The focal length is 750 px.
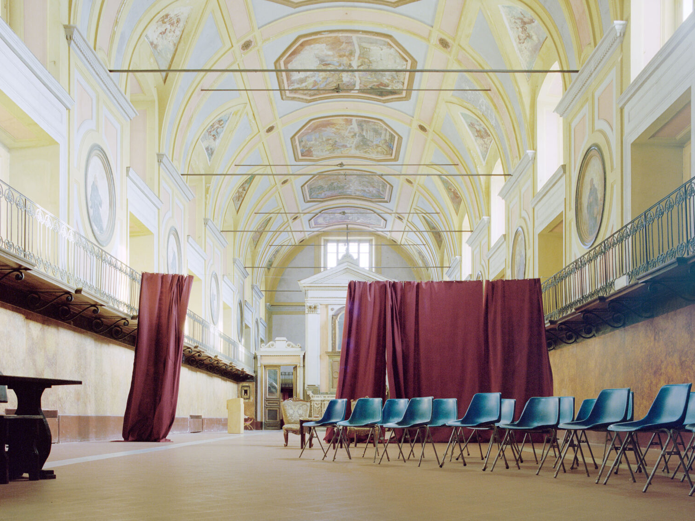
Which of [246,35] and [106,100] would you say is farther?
[246,35]

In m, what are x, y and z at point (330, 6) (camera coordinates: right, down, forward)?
(-0.45, -6.76, 20.06)

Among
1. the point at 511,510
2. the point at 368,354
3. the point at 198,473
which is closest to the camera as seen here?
the point at 511,510

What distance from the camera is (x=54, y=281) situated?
1085 centimetres

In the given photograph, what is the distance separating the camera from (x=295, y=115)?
2620 cm

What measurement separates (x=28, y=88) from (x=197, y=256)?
13256 mm

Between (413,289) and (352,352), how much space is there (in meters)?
1.59

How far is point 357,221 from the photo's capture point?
4200 centimetres

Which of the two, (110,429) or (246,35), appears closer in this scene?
(110,429)

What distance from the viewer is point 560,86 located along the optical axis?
17.9 metres

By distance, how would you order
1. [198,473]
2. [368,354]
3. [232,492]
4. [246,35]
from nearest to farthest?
[232,492], [198,473], [368,354], [246,35]

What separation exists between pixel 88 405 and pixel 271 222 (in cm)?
2380

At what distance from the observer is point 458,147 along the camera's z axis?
2549cm

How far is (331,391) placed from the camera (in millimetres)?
32999

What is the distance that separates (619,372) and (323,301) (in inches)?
921

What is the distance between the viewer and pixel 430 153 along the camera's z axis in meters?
27.7

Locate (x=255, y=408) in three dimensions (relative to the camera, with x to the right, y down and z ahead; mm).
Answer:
(-4169, 6699, 34117)

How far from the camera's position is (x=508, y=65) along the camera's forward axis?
18523mm

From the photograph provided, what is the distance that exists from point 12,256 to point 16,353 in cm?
235

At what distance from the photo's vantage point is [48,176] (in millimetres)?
12905

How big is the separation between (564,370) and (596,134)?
16.5 feet

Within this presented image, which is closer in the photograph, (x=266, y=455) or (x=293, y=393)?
(x=266, y=455)

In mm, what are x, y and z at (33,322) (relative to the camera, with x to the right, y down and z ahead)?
(-4913, 965, 11796)
